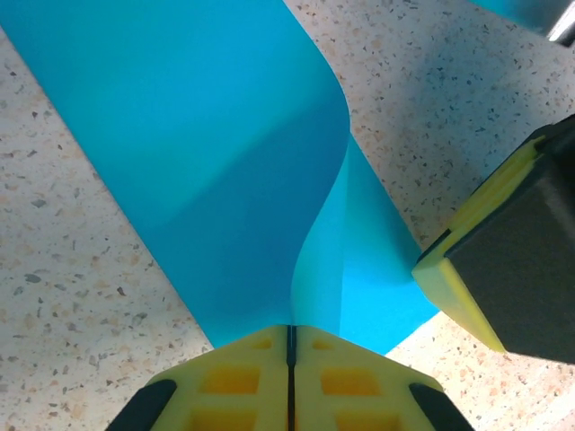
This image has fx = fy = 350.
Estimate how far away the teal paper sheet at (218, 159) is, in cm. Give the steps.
Actual span ≈ 10.0 cm
Endpoints: (129, 218), (337, 82)
Apparent span = sqrt((337 - 129)^2 + (218 - 82)^2) = 249 px
Depth = focal length * actual span / apparent span = 350 * 10.0 / 249 = 14.1 cm
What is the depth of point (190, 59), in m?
0.135
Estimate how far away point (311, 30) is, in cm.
14.6
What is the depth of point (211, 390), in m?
0.066
